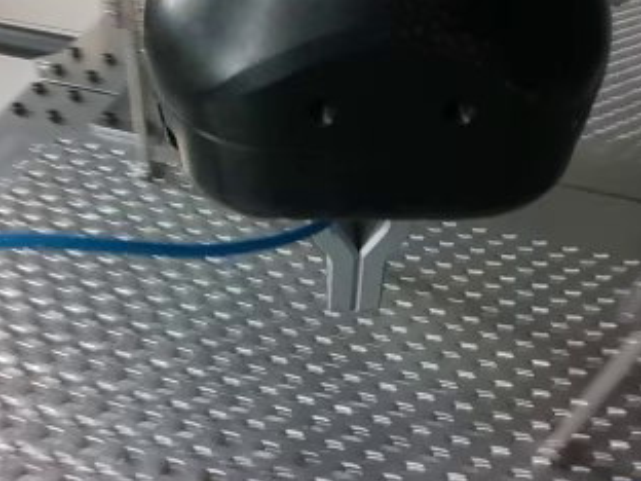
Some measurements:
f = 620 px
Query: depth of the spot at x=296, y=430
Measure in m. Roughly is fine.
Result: It's 0.30 m away.
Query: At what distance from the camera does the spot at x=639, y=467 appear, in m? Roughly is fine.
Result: I'd estimate 0.31 m.
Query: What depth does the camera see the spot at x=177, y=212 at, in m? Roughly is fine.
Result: Close to 0.41 m.
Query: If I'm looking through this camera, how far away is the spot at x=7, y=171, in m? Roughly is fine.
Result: The spot at x=7, y=171 sits about 0.43 m away.
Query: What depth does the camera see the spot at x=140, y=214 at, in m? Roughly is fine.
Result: Somewhere near 0.41 m.
